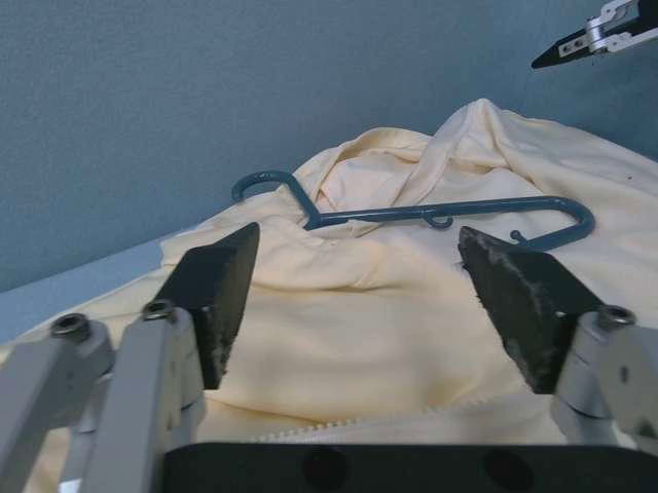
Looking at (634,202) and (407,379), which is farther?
(634,202)

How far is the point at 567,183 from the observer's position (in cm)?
27.6

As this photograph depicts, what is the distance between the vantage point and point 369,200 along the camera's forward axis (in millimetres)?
300

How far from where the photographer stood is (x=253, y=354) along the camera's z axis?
0.605 ft

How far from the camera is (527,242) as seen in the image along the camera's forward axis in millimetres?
250

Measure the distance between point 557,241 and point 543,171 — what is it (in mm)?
75

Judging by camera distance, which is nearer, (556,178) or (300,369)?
(300,369)

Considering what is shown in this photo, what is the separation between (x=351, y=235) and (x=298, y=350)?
10.2 centimetres

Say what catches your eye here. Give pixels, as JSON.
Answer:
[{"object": "dark hanger", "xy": [432, 215]}]

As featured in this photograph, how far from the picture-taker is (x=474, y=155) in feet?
1.052

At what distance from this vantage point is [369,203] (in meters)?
0.297

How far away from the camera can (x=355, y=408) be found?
0.535 ft

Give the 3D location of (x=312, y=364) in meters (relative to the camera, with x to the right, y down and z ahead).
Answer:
(-0.004, 0.058, 0.179)

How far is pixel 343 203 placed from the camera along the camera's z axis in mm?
300

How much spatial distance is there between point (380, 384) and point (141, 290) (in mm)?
171

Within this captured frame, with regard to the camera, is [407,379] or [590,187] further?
[590,187]

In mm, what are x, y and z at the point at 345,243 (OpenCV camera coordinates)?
(16, 1, 242)

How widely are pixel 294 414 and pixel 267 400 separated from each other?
0.013m
